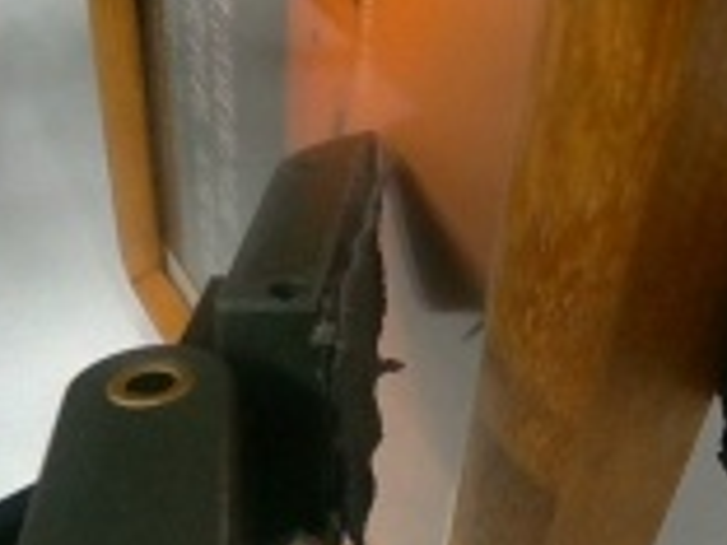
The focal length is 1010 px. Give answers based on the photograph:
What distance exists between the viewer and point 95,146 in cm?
25.0

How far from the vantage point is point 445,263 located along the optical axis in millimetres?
89

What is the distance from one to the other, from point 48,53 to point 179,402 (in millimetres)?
230

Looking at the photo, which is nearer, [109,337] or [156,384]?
[156,384]

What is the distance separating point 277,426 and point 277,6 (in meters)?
0.048

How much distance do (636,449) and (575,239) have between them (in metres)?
0.024

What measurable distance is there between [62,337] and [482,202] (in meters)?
0.160

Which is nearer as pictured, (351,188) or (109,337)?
(351,188)

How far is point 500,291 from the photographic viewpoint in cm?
7.7

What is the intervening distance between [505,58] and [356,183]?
22 mm

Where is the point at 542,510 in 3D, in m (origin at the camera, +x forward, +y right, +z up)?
(0.082, 0.015, -0.019)

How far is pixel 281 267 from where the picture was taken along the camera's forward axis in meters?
0.080

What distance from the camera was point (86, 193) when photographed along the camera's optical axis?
0.798 feet

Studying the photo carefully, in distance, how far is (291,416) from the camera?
7.6 cm

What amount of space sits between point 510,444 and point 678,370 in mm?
15

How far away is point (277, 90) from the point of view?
114 millimetres

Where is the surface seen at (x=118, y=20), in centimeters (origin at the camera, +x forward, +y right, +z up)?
(16.4, -3.9, 4.1)

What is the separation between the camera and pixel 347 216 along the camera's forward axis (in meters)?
0.087

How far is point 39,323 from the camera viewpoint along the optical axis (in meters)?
0.227

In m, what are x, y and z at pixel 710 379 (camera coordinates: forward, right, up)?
(0.085, 0.029, -0.009)
